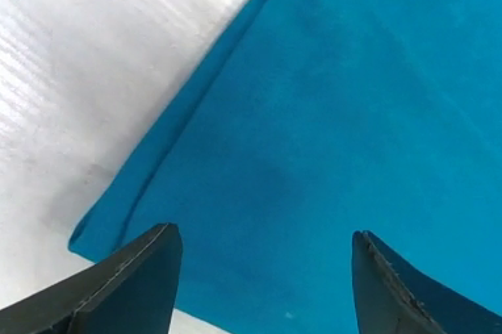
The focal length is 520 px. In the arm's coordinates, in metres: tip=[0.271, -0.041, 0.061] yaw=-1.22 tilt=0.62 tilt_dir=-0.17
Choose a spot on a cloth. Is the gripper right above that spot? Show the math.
Cloth: pixel (463, 79)
Spot straight below the gripper: (229, 187)
Gap right in the image ~ 0.094 m
Gap up in the image ~ 0.035 m
Image right, in the arm's axes = (cos(yaw), sin(yaw)) = (cos(-1.22), sin(-1.22)) = (0.344, -0.939)
Image up, in the arm's axes = (-sin(yaw), cos(yaw)) = (0.939, 0.344)
Move = gap right * image right + gap up * image up = 0.094 * (0.344, -0.939) + 0.035 * (0.939, 0.344) = (0.065, -0.076) m
New position = tip + move = (0.271, -0.041) + (0.065, -0.076) = (0.336, -0.117) m
Distance to move = sqrt(0.065**2 + (-0.076)**2) = 0.100 m
Lined up (within 0.02 m)? 0.100 >= 0.02, so no
